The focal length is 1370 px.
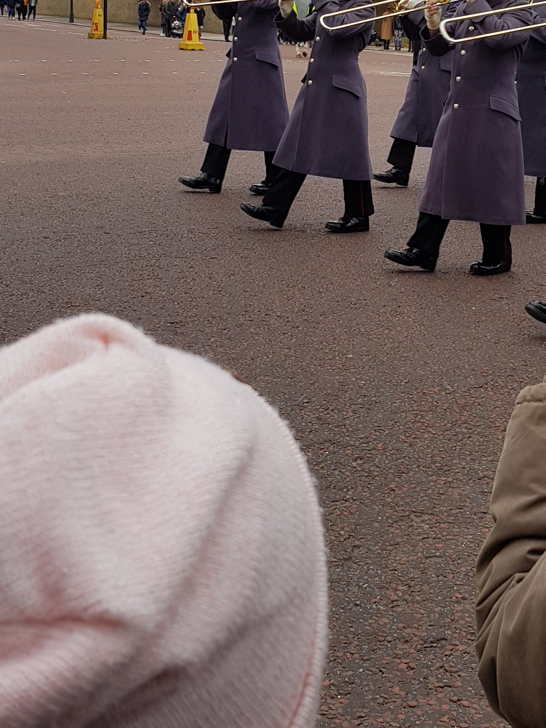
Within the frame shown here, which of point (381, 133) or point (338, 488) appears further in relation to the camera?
point (381, 133)

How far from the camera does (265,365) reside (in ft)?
17.6

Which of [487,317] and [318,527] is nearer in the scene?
[318,527]

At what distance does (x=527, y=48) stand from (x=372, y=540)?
649 centimetres

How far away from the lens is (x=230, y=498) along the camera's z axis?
3.05ft

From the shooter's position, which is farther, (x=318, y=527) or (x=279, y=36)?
(x=279, y=36)

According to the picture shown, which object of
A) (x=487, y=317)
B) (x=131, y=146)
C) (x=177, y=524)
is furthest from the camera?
(x=131, y=146)

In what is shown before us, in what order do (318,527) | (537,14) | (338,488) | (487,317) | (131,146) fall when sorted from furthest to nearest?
1. (131,146)
2. (537,14)
3. (487,317)
4. (338,488)
5. (318,527)

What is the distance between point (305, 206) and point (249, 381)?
477cm

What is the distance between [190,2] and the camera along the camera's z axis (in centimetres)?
1068

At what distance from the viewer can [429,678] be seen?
3.03m

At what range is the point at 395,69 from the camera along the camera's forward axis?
28.3m

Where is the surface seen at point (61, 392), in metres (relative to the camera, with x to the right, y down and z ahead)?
(-0.14, 0.02, 0.88)

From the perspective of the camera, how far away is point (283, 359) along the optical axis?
5469 mm

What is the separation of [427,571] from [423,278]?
3.79 meters

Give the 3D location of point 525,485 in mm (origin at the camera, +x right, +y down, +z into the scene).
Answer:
(257, 122, 1419)

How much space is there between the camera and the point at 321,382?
5179mm

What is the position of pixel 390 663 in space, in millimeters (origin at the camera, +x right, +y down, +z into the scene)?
(257, 649, 3090)

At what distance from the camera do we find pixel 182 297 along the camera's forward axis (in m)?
6.47

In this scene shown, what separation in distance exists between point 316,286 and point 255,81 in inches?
117

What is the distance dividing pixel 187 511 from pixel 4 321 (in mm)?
5189

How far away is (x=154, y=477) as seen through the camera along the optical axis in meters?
0.89

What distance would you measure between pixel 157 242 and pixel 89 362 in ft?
23.0
